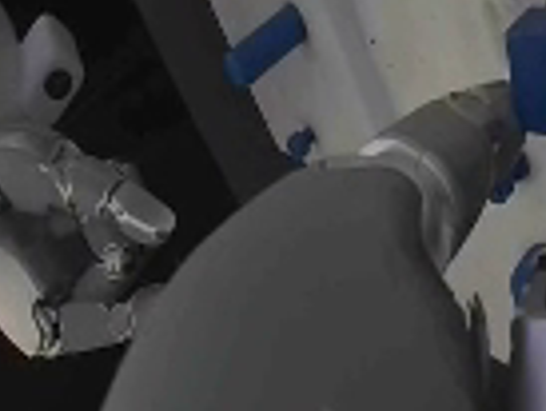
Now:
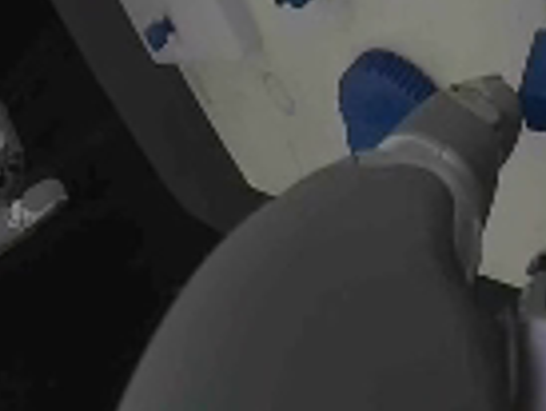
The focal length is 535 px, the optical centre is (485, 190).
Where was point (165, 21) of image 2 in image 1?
[307, 132]
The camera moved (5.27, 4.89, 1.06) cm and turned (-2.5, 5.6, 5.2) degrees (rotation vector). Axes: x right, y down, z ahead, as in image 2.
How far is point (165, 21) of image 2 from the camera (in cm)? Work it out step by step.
In image 1: (307, 132)
Lens distortion: too large to triangulate
Estimated depth ≈ 26.5 cm
